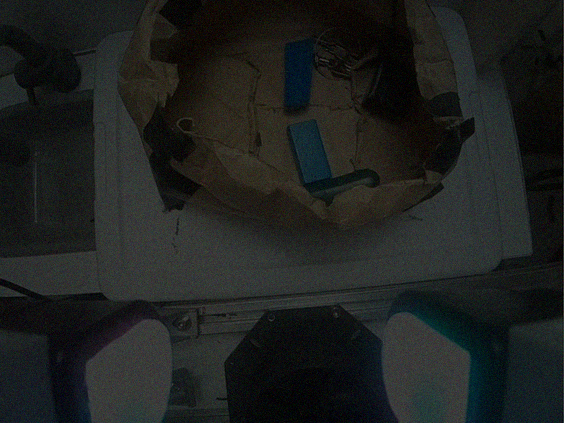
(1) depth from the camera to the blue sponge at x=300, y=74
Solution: 11.4 inches.
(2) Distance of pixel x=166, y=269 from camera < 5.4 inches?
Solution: No.
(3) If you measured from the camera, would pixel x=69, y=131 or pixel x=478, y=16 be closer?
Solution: Pixel x=478, y=16.
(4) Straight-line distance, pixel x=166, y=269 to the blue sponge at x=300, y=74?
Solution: 9.3 inches.
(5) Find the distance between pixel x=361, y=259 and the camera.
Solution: 11.3 inches.
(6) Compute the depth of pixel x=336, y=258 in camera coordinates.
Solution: 11.3 inches.
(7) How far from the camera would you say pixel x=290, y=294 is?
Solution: 11.4 inches.
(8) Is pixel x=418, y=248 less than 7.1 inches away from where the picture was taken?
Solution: No.
